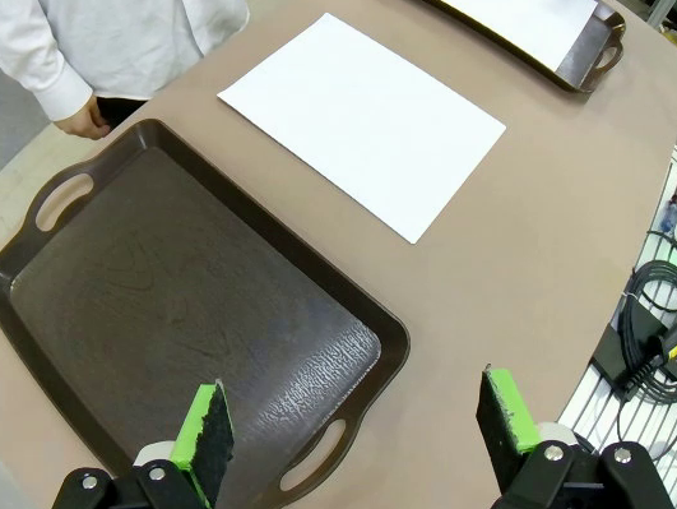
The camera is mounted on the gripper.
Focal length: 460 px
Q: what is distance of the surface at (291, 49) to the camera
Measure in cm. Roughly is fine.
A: 57 centimeters
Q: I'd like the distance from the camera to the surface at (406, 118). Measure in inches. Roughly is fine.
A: 21 inches
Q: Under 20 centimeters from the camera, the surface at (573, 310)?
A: nope
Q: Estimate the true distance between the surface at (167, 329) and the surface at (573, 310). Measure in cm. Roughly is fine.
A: 43 centimeters
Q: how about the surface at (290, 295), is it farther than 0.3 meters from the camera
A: yep
